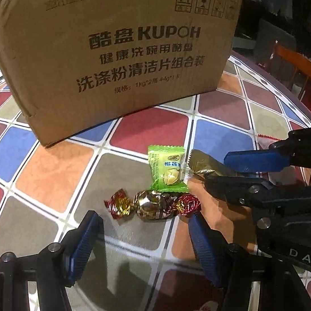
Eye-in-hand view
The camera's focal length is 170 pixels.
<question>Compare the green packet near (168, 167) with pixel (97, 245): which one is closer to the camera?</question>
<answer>pixel (97, 245)</answer>
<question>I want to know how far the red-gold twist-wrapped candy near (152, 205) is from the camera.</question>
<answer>4.3 inches</answer>
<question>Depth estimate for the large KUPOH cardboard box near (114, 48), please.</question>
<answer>4.4 inches</answer>
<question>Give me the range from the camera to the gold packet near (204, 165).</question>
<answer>5.2 inches</answer>
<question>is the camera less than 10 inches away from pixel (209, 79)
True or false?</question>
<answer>true</answer>
